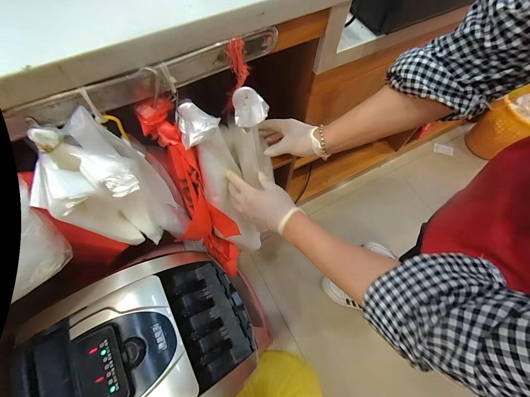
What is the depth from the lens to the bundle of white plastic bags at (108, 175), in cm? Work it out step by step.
Opposite edges: (29, 128), (178, 236)
Real span across the line of sight ≈ 24.2 cm
Span in pixels = √((178 − 29)² + (236 − 128)²) = 184 px
Focal length ≈ 240 px
Distance = focal length × real span ÷ span in pixels = 240 × 24.2 ÷ 184 = 31.6 cm
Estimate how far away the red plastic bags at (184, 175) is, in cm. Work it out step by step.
Opposite edges: (141, 102), (233, 276)
Real span across the line of sight ≈ 34.9 cm
Span in pixels = √((233 − 141)² + (276 − 102)²) = 197 px
Distance = focal length × real span ÷ span in pixels = 240 × 34.9 ÷ 197 = 42.5 cm
